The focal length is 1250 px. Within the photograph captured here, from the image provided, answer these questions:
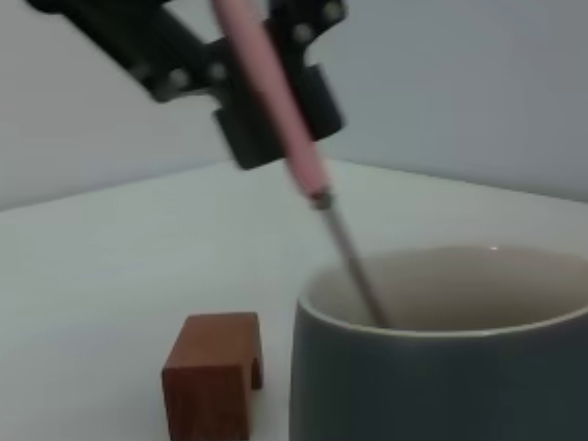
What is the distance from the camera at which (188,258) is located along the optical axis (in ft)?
2.33

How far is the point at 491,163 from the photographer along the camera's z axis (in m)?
0.81

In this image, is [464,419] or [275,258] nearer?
[464,419]

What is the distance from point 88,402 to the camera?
0.51m

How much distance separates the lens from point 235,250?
0.72 meters

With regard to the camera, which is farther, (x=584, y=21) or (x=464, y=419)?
(x=584, y=21)

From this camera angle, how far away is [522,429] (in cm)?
29.2

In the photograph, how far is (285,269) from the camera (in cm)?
67.4

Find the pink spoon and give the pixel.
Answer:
[273,98]

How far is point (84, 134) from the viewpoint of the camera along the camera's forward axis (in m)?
0.91

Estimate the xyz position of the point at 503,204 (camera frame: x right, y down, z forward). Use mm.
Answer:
(124, -9, 768)

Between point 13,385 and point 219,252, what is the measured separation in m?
0.21

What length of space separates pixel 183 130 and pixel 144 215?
0.457 ft

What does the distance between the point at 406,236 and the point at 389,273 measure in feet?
1.21

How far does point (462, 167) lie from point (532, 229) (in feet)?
0.42

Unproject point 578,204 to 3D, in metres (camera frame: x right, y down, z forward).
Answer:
(0.163, -0.009, 0.750)

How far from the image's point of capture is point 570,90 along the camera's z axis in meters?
0.74
